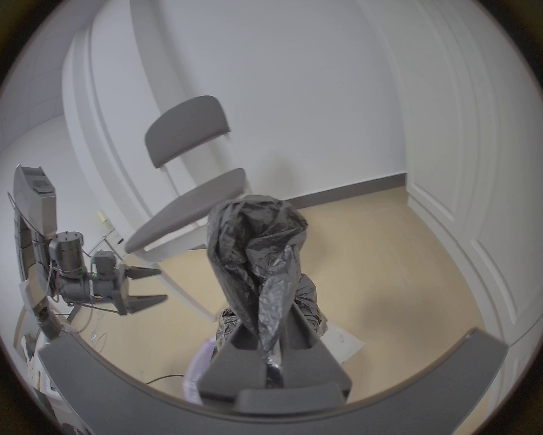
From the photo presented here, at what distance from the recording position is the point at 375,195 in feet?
2.64

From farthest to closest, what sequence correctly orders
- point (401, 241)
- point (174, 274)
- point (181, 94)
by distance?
1. point (174, 274)
2. point (181, 94)
3. point (401, 241)

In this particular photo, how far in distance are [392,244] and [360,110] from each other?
0.68m

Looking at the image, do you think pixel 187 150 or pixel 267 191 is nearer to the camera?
pixel 187 150

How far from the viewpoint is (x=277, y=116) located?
70.5cm

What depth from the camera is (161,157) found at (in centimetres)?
51.7

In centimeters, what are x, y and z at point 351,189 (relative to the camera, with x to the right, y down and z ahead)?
(51.2, -18.0, 85.3)

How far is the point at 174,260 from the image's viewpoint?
1.04 m

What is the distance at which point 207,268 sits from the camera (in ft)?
2.68

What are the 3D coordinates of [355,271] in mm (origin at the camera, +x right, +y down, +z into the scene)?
(312, 197, 484)

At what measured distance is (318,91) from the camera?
0.59 meters

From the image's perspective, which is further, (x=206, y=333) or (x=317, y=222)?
(x=317, y=222)

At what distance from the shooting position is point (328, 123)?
26.46 inches

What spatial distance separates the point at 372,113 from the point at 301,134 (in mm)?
413

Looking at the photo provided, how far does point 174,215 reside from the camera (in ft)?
1.02

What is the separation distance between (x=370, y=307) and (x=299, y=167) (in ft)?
2.54

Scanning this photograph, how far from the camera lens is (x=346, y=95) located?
1.859 ft

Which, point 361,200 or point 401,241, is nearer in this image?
point 401,241

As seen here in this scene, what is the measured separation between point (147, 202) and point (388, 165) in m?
1.68

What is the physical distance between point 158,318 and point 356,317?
93.5cm

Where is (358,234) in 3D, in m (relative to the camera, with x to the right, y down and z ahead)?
(0.404, 0.077, 0.618)

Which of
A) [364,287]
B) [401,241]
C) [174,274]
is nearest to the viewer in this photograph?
[364,287]

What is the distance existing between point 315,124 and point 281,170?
1.087 ft
